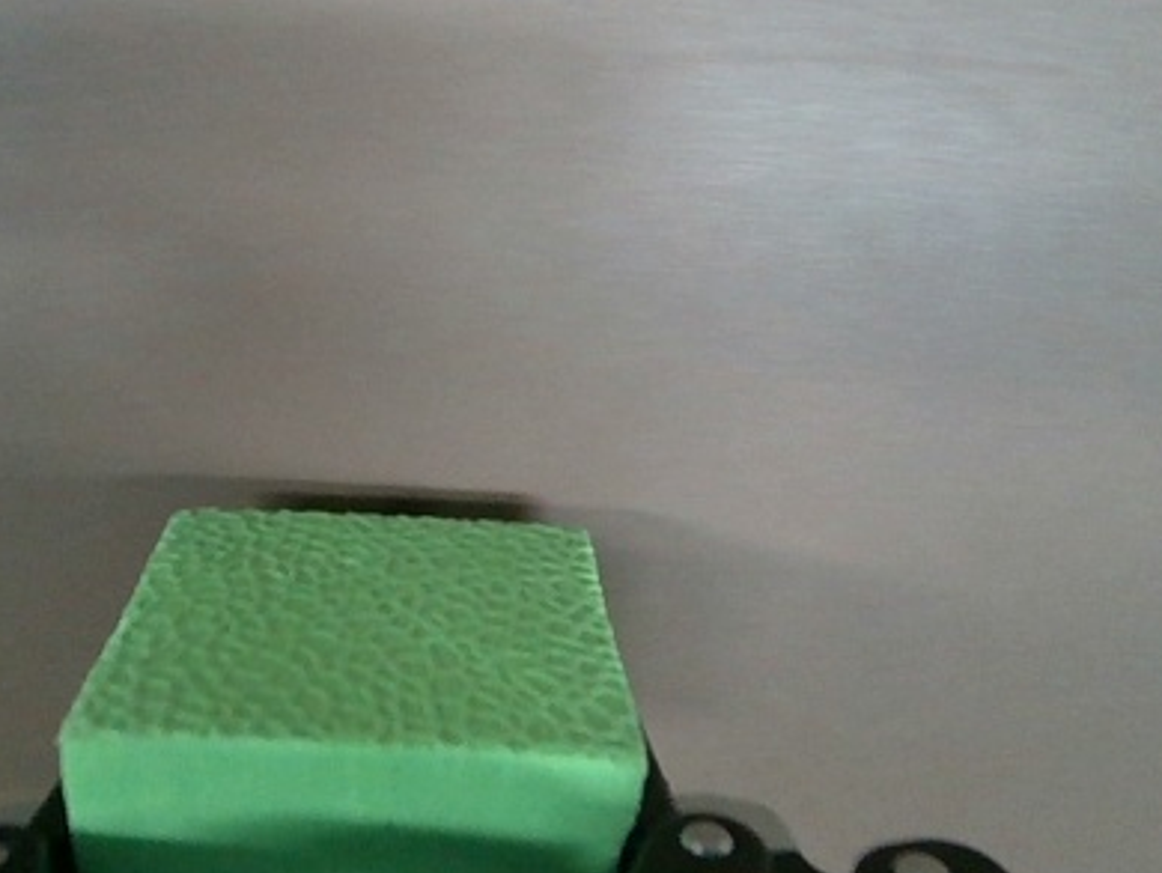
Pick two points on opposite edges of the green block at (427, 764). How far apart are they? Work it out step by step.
Actual span ~ 5.7 cm
Edges: (64, 764), (645, 764)
Span in the image = 645 - 64 = 581 px
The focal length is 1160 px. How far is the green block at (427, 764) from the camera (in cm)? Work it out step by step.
Depth = focal length * actual span / span in the image = 1160 * 5.7 / 581 = 11.4 cm
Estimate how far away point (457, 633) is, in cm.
13.4
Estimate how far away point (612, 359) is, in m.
0.18
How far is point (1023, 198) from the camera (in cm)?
17.6
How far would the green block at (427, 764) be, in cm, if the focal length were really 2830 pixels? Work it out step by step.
Depth = focal length * actual span / span in the image = 2830 * 5.7 / 581 = 27.8 cm
